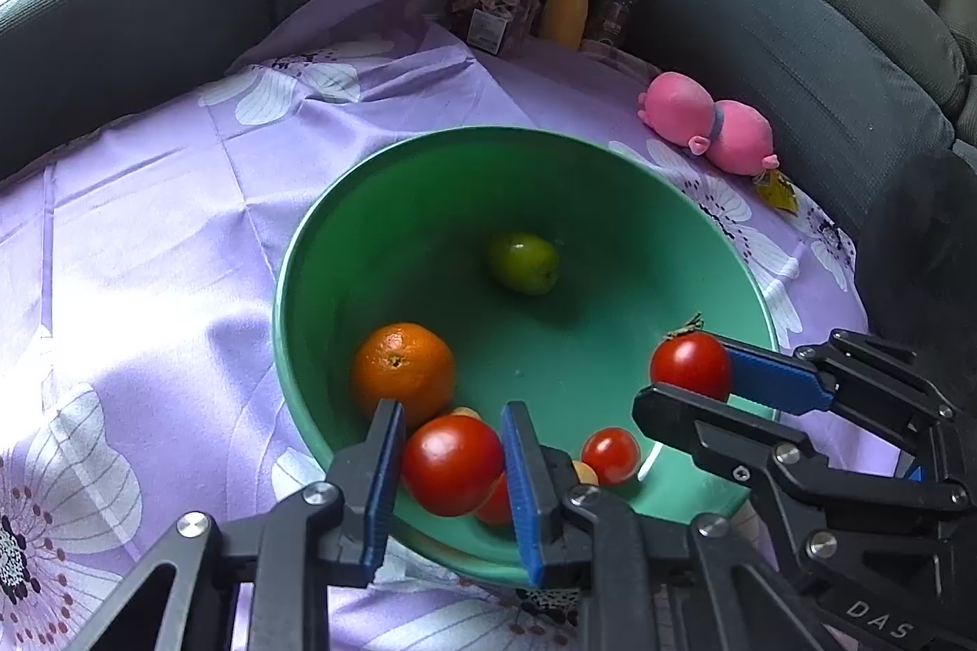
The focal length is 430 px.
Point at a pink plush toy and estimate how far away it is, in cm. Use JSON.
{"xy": [710, 123], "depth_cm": 38.5}
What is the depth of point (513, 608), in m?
0.133
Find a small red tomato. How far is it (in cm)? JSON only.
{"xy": [610, 454], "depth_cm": 17.0}
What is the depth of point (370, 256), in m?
0.197
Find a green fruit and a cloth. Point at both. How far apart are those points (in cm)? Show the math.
Green fruit: pixel (522, 263), depth ≈ 22.2 cm
Cloth: pixel (110, 241), depth ≈ 21.9 cm
Difference across the image ≈ 27.5 cm
Depth difference = 22.2 − 21.9 = 0.3 cm
Total distance = √(difference across the image² + depth difference²) = √(27.5² + 0.3²) = 27.5 cm
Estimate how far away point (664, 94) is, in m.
0.390
